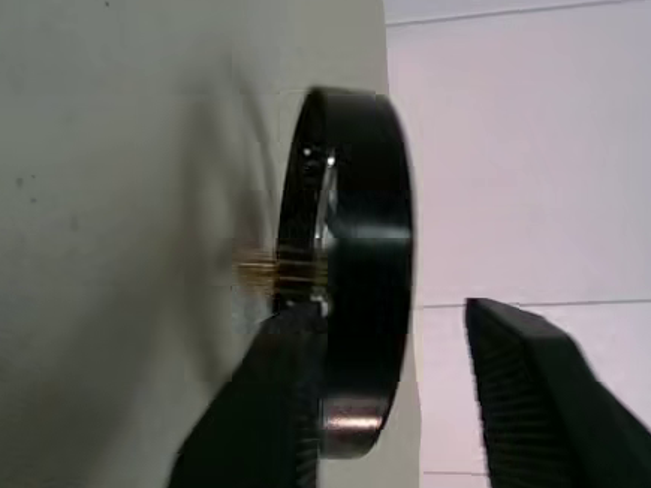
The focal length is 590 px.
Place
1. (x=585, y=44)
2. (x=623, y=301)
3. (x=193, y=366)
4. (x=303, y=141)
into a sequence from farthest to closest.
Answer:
(x=623, y=301), (x=585, y=44), (x=303, y=141), (x=193, y=366)

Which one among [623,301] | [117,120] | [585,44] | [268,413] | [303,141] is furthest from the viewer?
[623,301]

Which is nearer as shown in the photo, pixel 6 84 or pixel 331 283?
pixel 6 84

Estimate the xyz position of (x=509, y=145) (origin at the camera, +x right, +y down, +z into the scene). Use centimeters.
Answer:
(21.4, -11.2, 69.2)

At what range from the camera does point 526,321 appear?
8.8 centimetres

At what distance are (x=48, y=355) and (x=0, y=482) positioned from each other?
0.018m

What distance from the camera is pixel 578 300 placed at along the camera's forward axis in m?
0.795

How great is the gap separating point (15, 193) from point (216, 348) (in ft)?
0.229

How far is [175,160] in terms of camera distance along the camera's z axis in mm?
126

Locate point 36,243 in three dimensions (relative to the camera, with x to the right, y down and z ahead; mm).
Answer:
(-40, 0, 82)

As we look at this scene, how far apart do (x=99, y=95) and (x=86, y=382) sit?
0.155ft

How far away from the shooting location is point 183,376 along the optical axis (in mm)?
122

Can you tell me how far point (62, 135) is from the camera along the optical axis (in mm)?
89

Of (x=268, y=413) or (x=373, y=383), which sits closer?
(x=268, y=413)

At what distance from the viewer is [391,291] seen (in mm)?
113

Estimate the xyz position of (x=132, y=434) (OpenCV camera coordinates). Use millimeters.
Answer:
(-33, 33, 101)

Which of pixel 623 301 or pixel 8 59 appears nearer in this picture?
pixel 8 59

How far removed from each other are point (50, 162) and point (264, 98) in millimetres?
114

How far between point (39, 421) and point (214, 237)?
0.228 feet

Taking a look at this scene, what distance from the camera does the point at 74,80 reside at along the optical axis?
0.093 metres

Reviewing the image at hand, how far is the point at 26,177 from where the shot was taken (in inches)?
3.19

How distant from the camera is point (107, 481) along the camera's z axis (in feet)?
0.303
